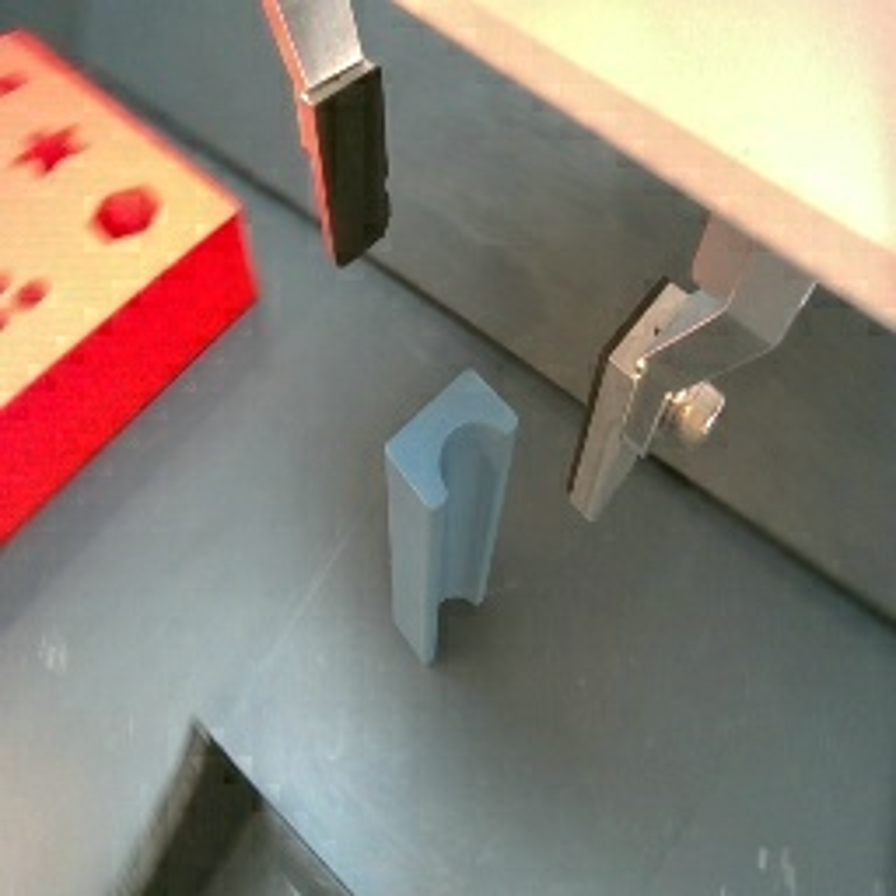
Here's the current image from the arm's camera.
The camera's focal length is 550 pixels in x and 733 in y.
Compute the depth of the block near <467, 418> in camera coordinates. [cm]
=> It's roughly 17 cm from the lens.
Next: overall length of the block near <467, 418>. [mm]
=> 103 mm, roughly.
